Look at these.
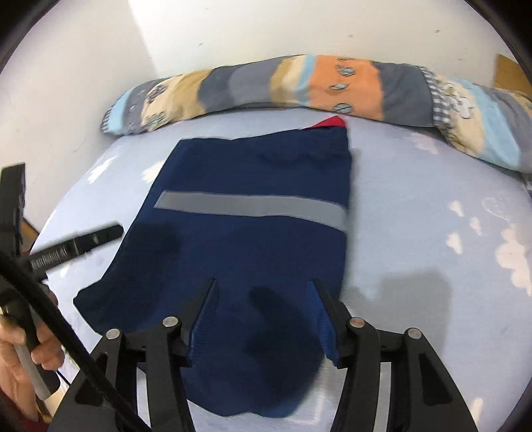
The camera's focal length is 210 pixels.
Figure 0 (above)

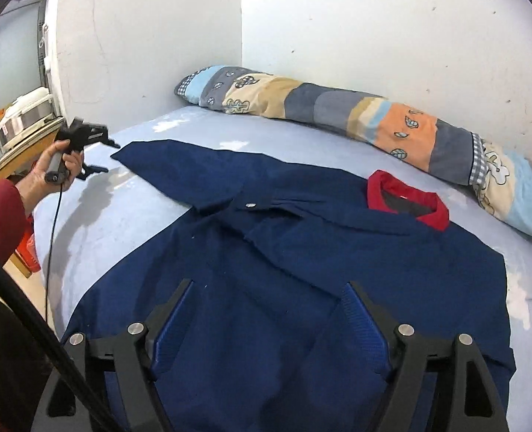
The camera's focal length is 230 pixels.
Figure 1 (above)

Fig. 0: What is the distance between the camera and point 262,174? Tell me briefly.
It's 23.5 centimeters away.

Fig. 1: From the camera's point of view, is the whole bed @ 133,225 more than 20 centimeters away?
Yes.

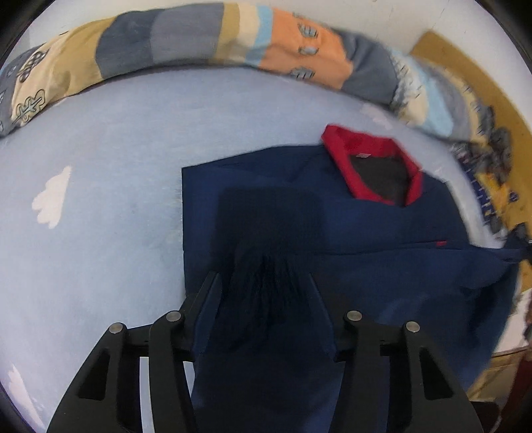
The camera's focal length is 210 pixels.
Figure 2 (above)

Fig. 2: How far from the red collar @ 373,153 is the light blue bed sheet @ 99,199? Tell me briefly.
~35.5 centimeters

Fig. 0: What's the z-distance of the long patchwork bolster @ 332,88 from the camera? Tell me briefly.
The camera is 33.3 centimeters from the long patchwork bolster @ 332,88.

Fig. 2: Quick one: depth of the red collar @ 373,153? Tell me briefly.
Roughly 26.5 centimeters.

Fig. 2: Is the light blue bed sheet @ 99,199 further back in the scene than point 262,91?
No.

